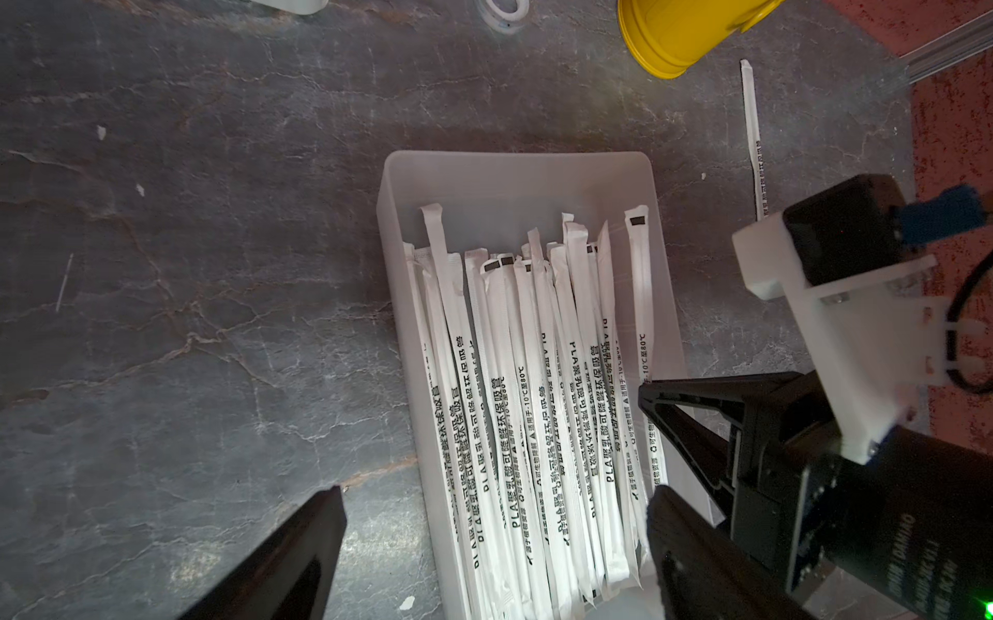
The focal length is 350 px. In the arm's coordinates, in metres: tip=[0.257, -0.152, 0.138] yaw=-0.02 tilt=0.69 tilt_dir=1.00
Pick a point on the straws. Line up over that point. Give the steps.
Straws: pixel (515, 375)
Going straight down, the gripper lands at: (409, 418)
Gap right in the image ≈ 0.069 m
Gap up in the image ≈ 0.021 m
Image right, in the arm's axes = (cos(yaw), sin(yaw)) = (cos(-0.02), sin(-0.02)) = (1.000, -0.020)
Image up, in the arm's axes = (-sin(yaw), cos(yaw)) = (0.020, 1.000)
Move = gap right · image right + gap up · image up = 0.069 · (1.000, -0.020) + 0.021 · (0.020, 1.000) = (0.069, 0.020) m
Goal = tip + move = (0.257, -0.152) + (0.069, 0.020) = (0.326, -0.132) m
Distance to move = √(0.069² + 0.020²) = 0.072 m
Already lined up (within 0.02 m)? 0.072 ≥ 0.02, so no
